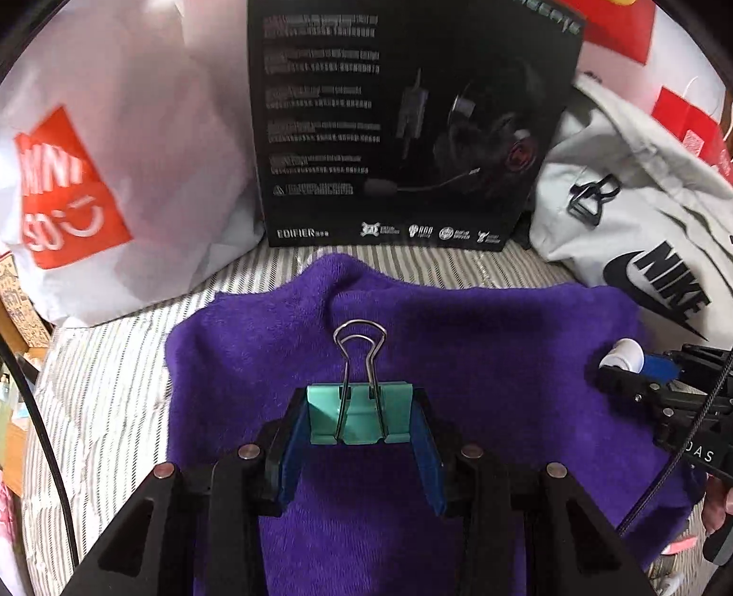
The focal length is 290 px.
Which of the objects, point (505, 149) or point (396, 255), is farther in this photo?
point (396, 255)

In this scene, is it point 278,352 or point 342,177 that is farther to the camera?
point 342,177

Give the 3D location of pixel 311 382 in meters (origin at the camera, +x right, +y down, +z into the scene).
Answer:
(-0.029, 0.045, 0.148)

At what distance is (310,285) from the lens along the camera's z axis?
0.147 metres

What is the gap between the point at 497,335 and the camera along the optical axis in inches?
6.89

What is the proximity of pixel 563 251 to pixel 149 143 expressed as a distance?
30.8 cm

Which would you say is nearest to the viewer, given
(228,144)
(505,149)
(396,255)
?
(228,144)

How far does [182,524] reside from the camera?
1.79 inches

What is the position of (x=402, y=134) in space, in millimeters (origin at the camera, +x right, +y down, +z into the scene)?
(23, -104, 164)

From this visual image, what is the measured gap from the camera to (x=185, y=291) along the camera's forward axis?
0.595ft

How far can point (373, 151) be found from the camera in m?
0.172

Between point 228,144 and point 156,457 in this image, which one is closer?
point 156,457

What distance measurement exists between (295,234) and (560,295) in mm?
202

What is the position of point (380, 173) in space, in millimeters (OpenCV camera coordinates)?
(10, -85, 186)

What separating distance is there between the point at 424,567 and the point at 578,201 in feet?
0.909

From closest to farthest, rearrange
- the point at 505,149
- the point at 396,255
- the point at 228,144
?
the point at 228,144 → the point at 505,149 → the point at 396,255

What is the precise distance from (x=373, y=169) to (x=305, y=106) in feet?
0.204

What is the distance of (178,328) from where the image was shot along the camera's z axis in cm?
13.3

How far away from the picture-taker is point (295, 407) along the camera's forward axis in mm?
97

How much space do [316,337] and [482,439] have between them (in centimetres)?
10.7

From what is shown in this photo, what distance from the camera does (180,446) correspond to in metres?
0.096

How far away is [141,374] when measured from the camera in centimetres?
14.6

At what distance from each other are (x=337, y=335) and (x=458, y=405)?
0.078m
